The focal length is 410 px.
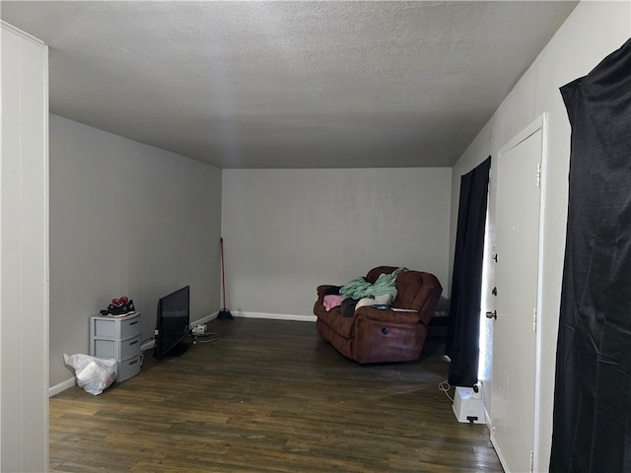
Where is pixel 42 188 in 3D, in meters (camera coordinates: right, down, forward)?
(-1.32, -0.23, 1.99)

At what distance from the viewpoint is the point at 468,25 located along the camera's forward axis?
1.70m

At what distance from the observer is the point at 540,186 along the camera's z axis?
1923 mm

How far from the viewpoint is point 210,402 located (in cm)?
336

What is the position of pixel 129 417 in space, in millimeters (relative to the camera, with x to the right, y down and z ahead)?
(-1391, 1354, 3070)

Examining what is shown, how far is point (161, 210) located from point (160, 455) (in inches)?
120

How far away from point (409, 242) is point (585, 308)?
15.7 ft

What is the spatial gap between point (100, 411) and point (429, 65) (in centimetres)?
333

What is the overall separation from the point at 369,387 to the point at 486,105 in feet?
8.41

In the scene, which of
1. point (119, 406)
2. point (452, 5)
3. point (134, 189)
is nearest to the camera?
point (452, 5)

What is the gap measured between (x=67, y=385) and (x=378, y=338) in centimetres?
293

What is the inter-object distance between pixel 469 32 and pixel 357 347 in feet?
10.8

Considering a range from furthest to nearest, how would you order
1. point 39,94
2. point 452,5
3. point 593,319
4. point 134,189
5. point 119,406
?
point 134,189
point 119,406
point 39,94
point 452,5
point 593,319

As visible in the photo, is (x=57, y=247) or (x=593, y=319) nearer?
(x=593, y=319)

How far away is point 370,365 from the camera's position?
4.38 m

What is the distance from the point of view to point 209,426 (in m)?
2.96

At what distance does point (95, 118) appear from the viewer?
11.4 feet

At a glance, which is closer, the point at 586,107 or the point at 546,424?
the point at 586,107

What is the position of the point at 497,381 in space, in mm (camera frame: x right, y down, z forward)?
(1204, 963, 2717)

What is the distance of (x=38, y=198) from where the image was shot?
1.96 metres

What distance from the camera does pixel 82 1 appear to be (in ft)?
5.28

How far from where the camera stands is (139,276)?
4.56 m

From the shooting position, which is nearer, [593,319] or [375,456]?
[593,319]
